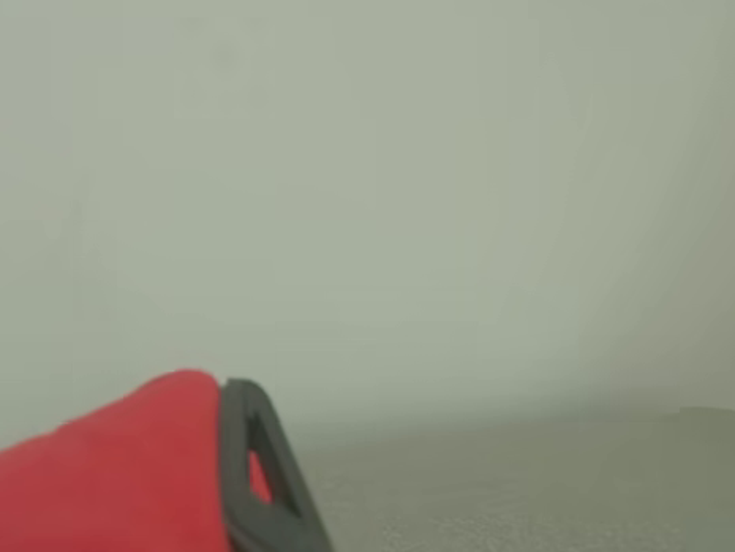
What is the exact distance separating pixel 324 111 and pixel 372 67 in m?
0.035

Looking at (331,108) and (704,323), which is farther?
(704,323)

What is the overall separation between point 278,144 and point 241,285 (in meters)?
0.098

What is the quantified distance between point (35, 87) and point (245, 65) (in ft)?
0.381

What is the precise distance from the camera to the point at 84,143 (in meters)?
0.427

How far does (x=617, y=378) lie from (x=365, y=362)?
0.852 ft

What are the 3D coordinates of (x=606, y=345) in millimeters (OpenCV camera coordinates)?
(193, 61, 716)

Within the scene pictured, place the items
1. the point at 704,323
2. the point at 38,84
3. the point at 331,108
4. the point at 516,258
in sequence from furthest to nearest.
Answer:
the point at 704,323
the point at 516,258
the point at 331,108
the point at 38,84

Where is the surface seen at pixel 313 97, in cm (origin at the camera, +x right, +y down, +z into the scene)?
(-3.2, -10.3, 47.9)

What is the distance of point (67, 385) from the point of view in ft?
1.654

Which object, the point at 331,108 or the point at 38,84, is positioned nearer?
the point at 38,84

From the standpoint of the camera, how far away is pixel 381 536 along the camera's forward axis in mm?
377

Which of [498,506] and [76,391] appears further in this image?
[76,391]

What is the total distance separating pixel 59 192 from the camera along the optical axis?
435mm

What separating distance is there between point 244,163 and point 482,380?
299mm

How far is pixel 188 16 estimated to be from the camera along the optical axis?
419 mm

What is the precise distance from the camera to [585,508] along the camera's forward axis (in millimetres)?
452

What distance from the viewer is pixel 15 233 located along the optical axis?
434 millimetres

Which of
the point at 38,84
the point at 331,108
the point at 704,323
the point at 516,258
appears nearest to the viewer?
the point at 38,84

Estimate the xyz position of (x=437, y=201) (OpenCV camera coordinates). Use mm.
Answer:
(44, -48, 562)

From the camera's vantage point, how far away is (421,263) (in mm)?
583

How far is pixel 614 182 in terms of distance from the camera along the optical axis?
0.621m

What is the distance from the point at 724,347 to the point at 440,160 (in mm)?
398
